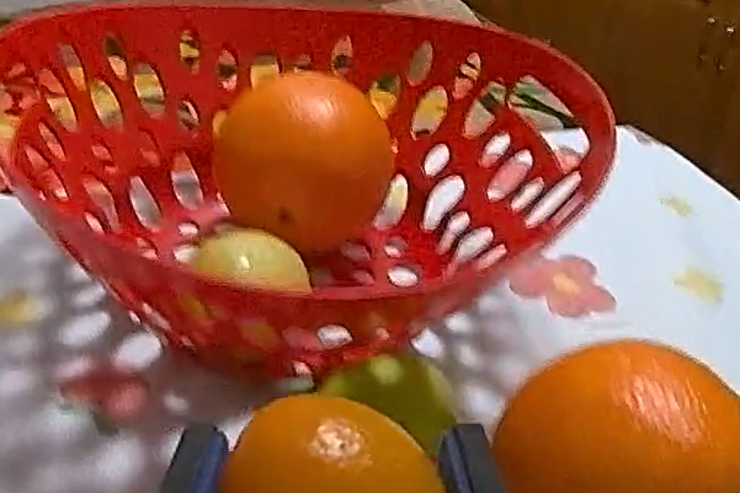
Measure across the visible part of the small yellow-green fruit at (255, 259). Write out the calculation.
True span ~ 4.3 cm
Endpoints: (194, 247), (307, 270)
Span in the image = sqrt((307 - 194)**2 + (270 - 247)**2) = 115 px
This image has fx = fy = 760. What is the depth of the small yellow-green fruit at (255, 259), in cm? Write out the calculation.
Distance = focal length * true span / span in the image = 760 * 4.3 / 115 = 28.4 cm
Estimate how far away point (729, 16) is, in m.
1.402
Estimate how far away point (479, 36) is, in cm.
35.1
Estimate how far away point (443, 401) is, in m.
0.231
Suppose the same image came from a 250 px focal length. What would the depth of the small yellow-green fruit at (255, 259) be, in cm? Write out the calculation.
Distance = focal length * true span / span in the image = 250 * 4.3 / 115 = 9.3 cm
